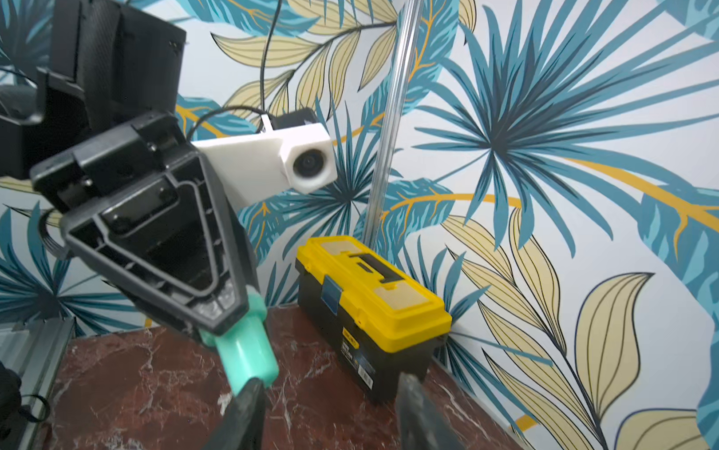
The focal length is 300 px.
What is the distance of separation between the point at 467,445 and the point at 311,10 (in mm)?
845

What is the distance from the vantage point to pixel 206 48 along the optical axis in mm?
552

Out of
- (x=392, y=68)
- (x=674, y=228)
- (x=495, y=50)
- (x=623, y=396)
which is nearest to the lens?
(x=674, y=228)

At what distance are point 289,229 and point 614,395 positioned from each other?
685 mm

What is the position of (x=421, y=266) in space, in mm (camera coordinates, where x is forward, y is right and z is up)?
(795, 156, -99)

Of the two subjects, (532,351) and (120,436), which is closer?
(120,436)

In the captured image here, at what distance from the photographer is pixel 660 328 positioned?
0.459 meters

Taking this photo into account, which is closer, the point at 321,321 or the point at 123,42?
the point at 123,42

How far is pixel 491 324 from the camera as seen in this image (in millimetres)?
648

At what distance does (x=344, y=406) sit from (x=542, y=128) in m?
0.587

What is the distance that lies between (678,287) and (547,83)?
13.47 inches

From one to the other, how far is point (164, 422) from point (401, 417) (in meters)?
0.528

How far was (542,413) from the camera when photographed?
1.884 feet

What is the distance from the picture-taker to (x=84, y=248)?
0.347 ft

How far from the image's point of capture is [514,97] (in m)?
0.600

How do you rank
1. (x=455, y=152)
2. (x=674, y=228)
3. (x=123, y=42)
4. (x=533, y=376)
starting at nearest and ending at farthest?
(x=123, y=42) < (x=674, y=228) < (x=533, y=376) < (x=455, y=152)

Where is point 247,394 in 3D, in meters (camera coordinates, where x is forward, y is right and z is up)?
(0.081, -0.031, -0.044)

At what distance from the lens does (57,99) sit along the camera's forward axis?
17.2cm

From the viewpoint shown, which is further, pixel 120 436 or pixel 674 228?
pixel 674 228

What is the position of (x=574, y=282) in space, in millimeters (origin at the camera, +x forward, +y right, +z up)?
(536, 352, -89)

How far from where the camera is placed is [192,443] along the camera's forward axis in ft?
1.402

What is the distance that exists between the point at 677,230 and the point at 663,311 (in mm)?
104

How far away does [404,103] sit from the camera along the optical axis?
0.821m
